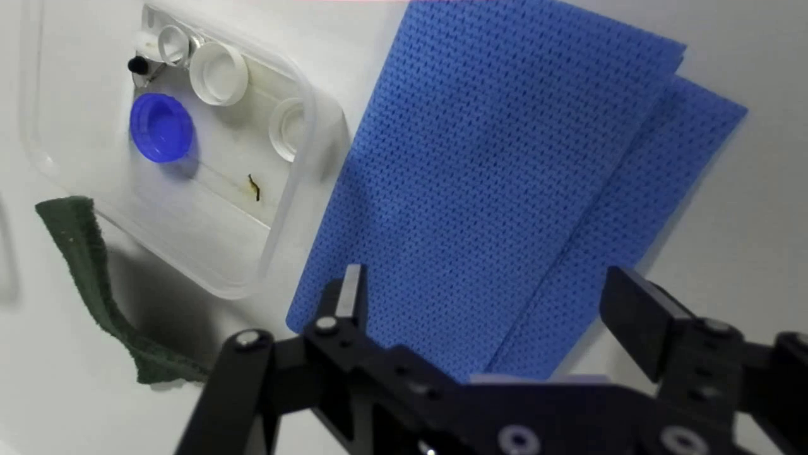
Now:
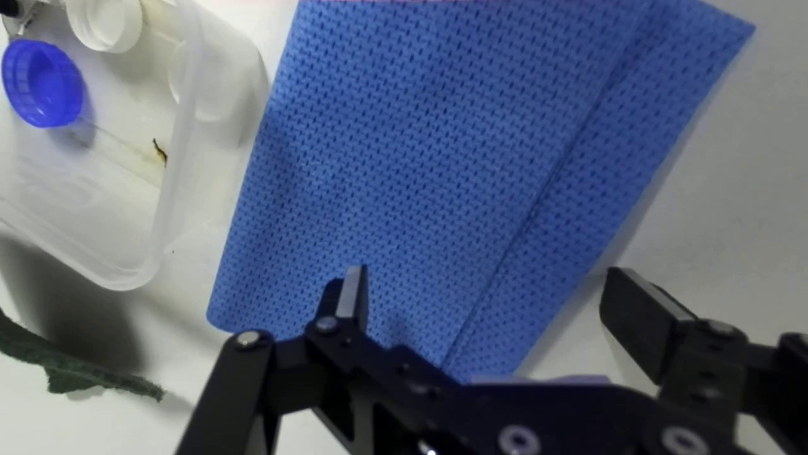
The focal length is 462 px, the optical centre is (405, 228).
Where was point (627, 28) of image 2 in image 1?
[644, 110]
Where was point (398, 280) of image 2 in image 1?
[449, 299]
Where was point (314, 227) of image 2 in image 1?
[381, 252]
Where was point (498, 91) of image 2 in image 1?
[539, 151]
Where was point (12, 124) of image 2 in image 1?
[130, 156]
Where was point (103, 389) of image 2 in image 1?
[184, 382]
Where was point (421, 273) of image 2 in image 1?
[470, 293]
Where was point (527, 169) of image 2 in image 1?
[561, 213]
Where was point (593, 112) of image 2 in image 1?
[616, 171]
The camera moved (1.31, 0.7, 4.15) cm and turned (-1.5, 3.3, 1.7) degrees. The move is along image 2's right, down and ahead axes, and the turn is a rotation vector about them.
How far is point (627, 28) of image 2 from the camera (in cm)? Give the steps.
In image 1: (644, 110)
Lens distortion: small
Corrected for the turn = (644, 110) rotated by (1.5, -3.3, -1.7) degrees = (609, 94)
Parallax in y = 94 − 28 = 66 px
Pixels from centre = 94 − 228 = -134 px
Depth = (focal length × move down − pixels from centre × move ahead) / parallax = (462 × 0.7 − (-134) × 4.15) / 66 = (323.4 − (-556.1)) / 66 = 879.5 / 66 = 13.3 cm
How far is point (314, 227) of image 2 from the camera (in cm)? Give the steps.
In image 1: (381, 252)
Lens distortion: small
Corrected for the turn = (381, 252) rotated by (1.5, -3.3, -1.7) degrees = (355, 241)
Parallax in x = 355 − 314 = 41 px
Pixels from centre = 355 − 405 = -50 px
Depth = (focal length × move right − pixels from centre × move ahead) / parallax = (462 × 1.31 − (-50) × 4.15) / 41 = (605.22 − (-207.5)) / 41 = 812.72 / 41 = 19.8 cm
